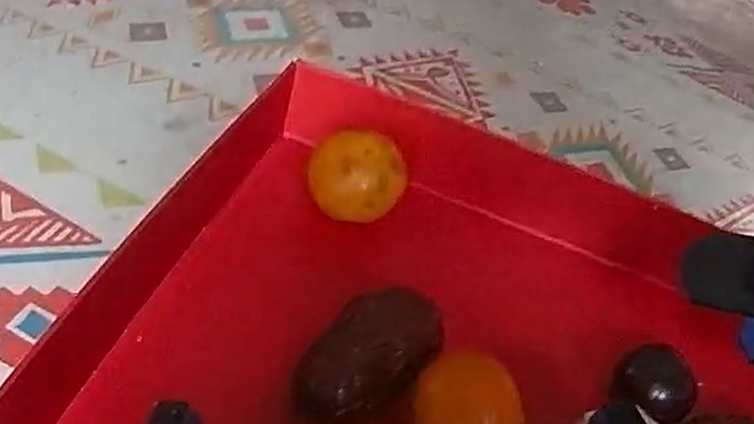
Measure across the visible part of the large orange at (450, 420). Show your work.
Actual size ≈ 2.9 cm
Endpoints: (410, 420), (523, 420)
Size in the image = 523 - 410 = 113 px
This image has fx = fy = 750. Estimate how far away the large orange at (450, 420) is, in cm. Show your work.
Depth = focal length · actual size / size in the image = 750 · 2.9 / 113 = 19.2 cm
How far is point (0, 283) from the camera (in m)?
0.208
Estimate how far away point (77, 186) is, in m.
0.248
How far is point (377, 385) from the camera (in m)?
0.193
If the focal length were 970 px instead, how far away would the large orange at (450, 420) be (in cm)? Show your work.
Depth = focal length · actual size / size in the image = 970 · 2.9 / 113 = 24.9 cm
